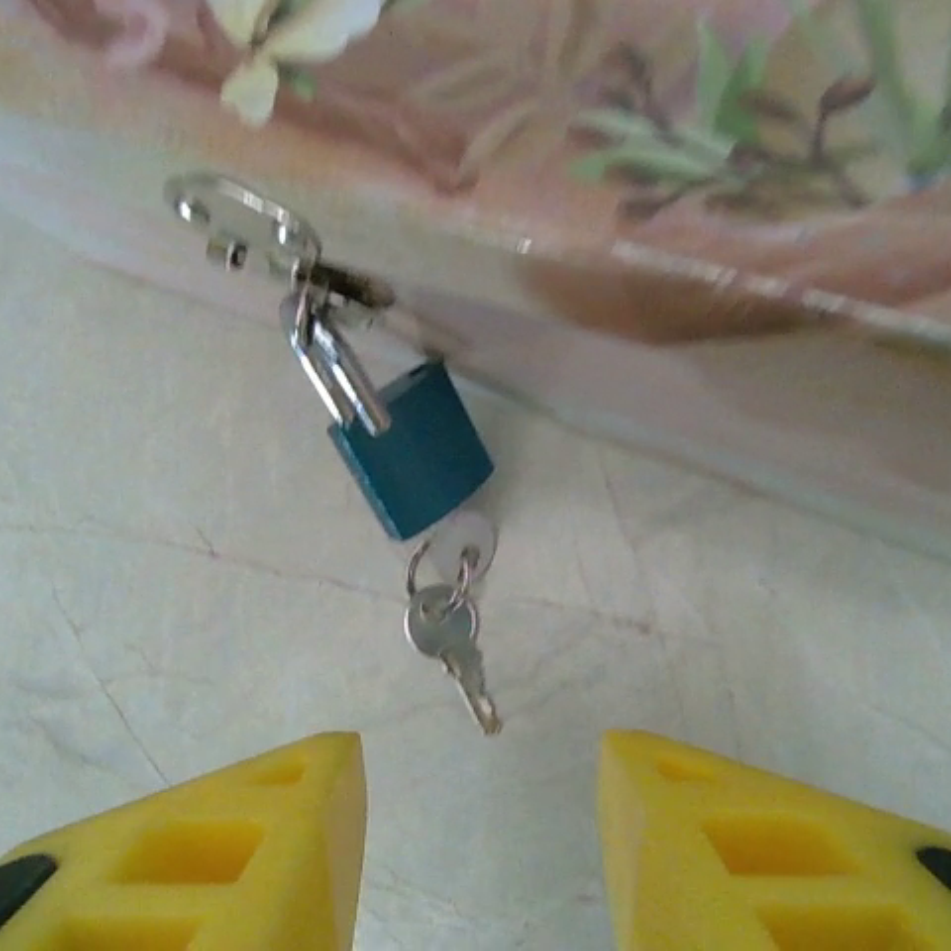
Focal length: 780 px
Is the fairy-print tin at pixel (x=734, y=258) a place that the padlock at pixel (x=415, y=460) reaches by moving closer to the camera or farther from the camera?
closer

The key at pixel (x=446, y=634) stays where it is. Does the fairy-print tin at pixel (x=734, y=258) need to be moved left or right to reach it?
left

Which way, up or down in the image, would the padlock at pixel (x=415, y=460) have to slide to end up at the fairy-print tin at pixel (x=734, y=258)?
up

In which horizontal direction in the image should the gripper be moved to increase its clearance from the padlock at pixel (x=415, y=460)?
right

Which way, up or down in the image, would the fairy-print tin at pixel (x=734, y=258) have to slide to end up at the key at pixel (x=446, y=634)?
down

versus the fairy-print tin at pixel (x=734, y=258), is the key at pixel (x=446, y=634) farther or closer in camera depth?
farther

